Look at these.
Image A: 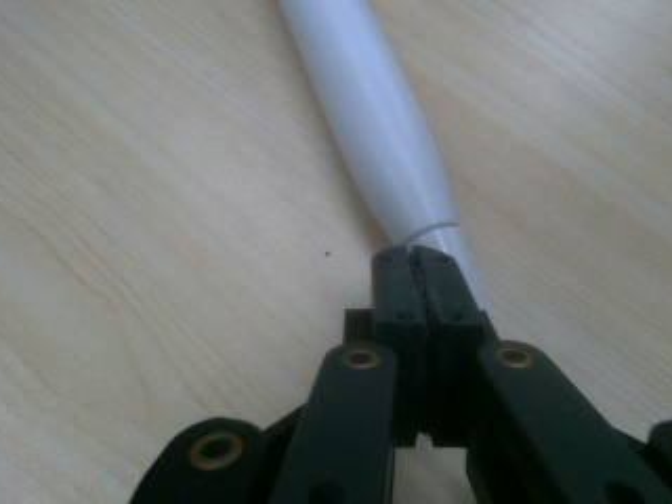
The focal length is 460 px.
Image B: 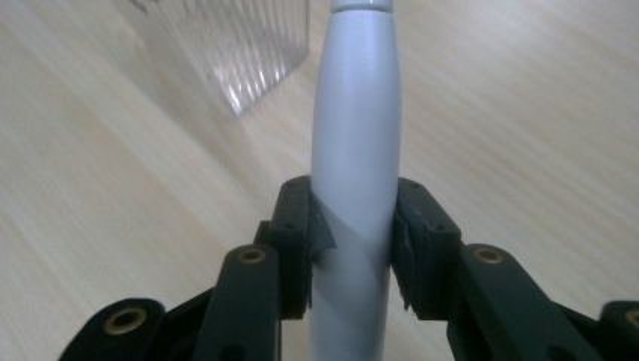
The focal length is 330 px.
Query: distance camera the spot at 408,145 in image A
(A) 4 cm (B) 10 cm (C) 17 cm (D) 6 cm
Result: B
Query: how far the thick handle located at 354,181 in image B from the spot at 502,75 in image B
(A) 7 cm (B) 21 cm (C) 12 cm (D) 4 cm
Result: B
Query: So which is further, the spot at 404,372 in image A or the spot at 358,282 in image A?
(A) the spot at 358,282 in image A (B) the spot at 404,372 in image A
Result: A
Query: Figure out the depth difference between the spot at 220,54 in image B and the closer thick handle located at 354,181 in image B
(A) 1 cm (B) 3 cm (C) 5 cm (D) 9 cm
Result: D
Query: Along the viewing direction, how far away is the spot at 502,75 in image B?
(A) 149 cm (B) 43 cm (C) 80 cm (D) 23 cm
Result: D
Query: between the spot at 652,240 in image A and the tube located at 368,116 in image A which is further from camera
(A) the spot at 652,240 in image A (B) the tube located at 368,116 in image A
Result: A
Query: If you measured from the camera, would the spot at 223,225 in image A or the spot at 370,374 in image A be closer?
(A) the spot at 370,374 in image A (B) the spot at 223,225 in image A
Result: A
